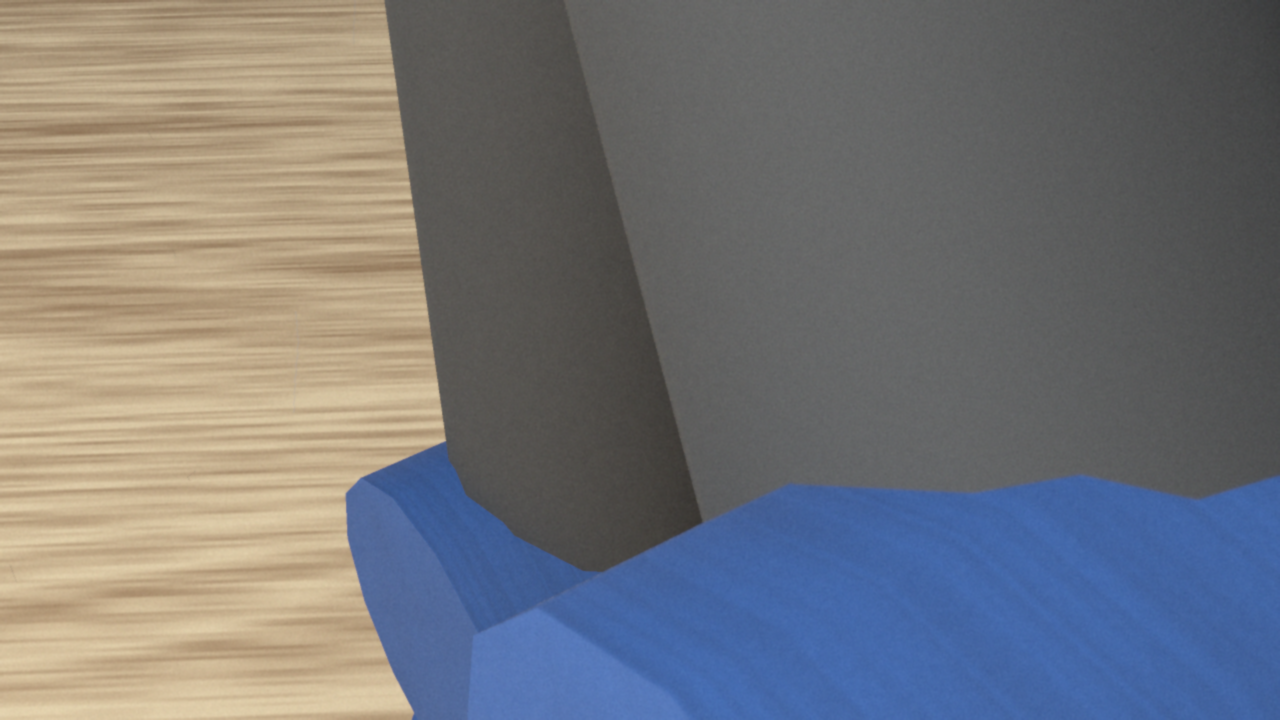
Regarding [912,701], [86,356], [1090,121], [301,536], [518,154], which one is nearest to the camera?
[912,701]

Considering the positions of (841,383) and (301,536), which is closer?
(841,383)

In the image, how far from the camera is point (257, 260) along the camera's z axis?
0.729 metres

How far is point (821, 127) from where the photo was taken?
14.5 cm

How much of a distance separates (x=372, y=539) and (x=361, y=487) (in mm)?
17

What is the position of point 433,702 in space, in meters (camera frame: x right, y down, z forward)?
(-0.053, 0.088, 0.437)

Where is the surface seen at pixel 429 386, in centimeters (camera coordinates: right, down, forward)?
(-8.3, 1.0, 66.8)

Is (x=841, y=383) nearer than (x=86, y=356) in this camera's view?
Yes

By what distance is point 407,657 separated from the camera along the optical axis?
44.3cm

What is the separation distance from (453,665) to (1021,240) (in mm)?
290

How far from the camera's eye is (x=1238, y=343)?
137mm

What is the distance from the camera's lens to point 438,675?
0.422 metres

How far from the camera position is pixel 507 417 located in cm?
36.7

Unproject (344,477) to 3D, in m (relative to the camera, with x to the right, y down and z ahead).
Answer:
(-0.110, 0.044, 0.630)

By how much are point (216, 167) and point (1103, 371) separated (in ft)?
2.271

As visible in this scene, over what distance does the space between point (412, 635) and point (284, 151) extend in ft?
1.353

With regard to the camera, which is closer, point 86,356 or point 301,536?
point 301,536

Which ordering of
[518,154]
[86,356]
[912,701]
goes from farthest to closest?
[86,356] → [518,154] → [912,701]

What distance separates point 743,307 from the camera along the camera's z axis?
15.1 centimetres

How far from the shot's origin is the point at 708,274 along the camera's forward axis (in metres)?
0.155

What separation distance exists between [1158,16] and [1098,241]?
21 mm

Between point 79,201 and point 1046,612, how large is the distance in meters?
0.703

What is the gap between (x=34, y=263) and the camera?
72.8 cm
